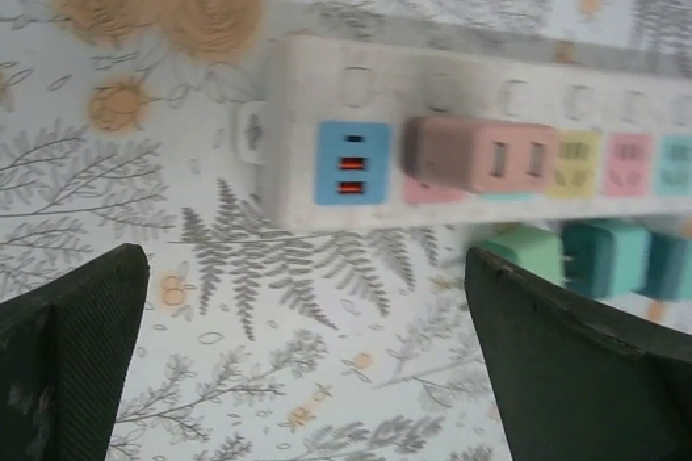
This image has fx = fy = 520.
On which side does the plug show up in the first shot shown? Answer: right
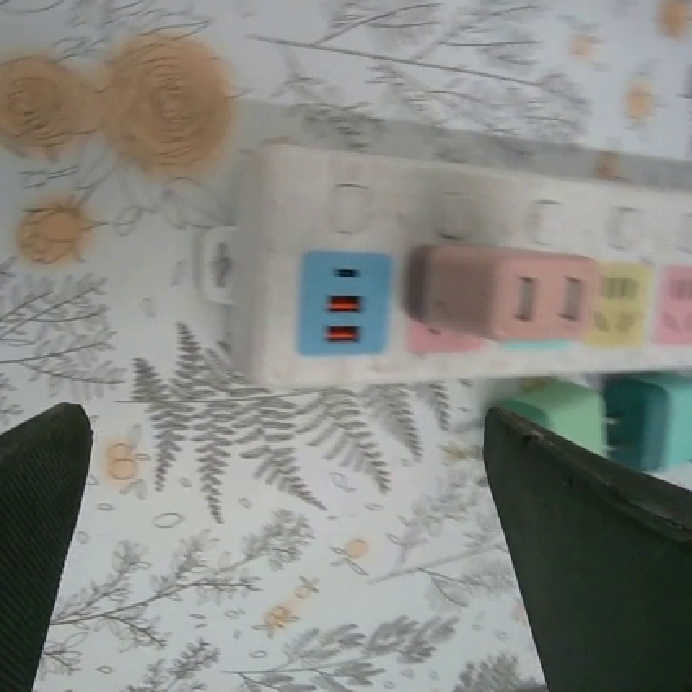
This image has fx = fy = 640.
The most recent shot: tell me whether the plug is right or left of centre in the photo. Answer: right
